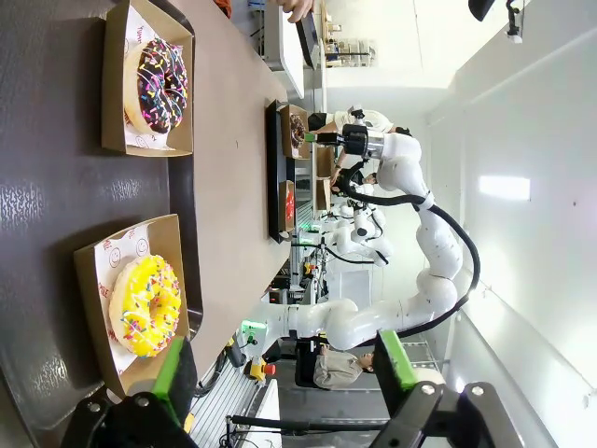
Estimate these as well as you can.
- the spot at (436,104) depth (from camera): 14.0 ft.
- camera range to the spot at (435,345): 13.5 ft.
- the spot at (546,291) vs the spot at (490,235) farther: The spot at (490,235).
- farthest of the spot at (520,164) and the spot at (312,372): The spot at (312,372).
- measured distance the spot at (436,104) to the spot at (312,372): 12.7 ft.
